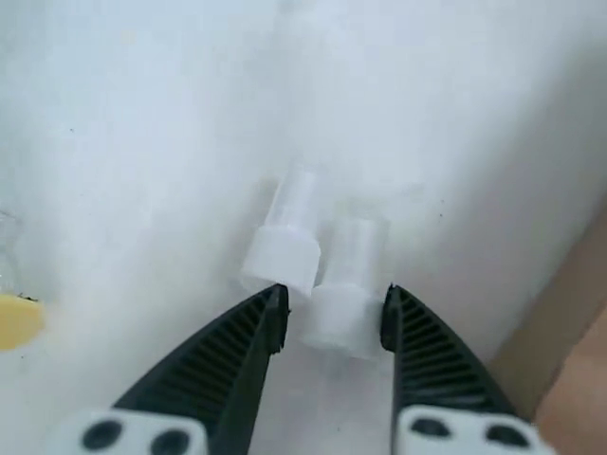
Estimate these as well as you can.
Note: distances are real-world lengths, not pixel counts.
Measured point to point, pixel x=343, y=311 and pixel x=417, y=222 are 50 mm apart.
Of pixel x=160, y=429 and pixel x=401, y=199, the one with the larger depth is pixel x=401, y=199.
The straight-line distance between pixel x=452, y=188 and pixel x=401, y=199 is 20 mm.
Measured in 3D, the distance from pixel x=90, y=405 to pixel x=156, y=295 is 47 mm.
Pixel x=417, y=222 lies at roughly 166 mm from the camera.
